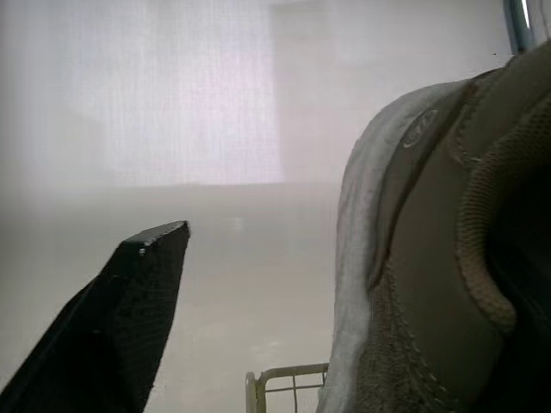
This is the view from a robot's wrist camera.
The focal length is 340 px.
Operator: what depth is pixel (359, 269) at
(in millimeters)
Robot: around 102 millimeters
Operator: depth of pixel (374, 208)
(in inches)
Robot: around 4.1 inches
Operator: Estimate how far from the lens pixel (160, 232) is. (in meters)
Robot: around 0.086 meters
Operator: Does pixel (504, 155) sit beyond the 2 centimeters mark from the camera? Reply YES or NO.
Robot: YES
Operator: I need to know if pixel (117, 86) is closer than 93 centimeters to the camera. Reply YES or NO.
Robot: YES
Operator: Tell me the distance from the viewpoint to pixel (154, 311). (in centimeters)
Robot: around 7.7 centimeters
